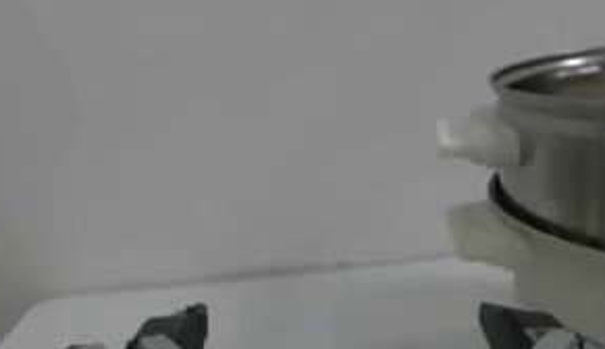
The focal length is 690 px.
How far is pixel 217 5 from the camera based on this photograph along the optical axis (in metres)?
0.653

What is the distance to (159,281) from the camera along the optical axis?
2.387 feet

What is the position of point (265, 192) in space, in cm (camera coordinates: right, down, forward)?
(-3.8, 1.8, 70.2)

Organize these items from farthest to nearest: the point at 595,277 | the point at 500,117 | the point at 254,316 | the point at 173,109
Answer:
1. the point at 173,109
2. the point at 254,316
3. the point at 500,117
4. the point at 595,277

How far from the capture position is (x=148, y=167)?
2.281 feet

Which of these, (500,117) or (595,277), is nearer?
(595,277)

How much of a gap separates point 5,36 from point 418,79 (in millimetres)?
404

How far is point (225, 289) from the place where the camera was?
700 millimetres

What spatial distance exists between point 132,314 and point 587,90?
453mm

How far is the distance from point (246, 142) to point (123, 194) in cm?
13.8

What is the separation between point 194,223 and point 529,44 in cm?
37.9

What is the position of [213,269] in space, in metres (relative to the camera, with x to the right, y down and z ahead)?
(-0.094, 0.099, 0.724)

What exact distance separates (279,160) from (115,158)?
6.53 inches

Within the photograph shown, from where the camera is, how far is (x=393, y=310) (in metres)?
0.615

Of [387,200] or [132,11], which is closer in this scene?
[132,11]

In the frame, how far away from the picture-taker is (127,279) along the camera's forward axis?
0.727m

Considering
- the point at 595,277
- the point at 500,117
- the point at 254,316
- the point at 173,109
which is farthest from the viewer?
the point at 173,109

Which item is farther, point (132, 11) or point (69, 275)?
point (69, 275)

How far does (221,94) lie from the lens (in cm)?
67.6

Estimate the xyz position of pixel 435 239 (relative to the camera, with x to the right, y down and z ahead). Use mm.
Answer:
(138, 68, 713)

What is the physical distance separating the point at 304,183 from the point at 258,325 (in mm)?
156

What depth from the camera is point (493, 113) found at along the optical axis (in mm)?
388

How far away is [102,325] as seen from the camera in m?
0.651
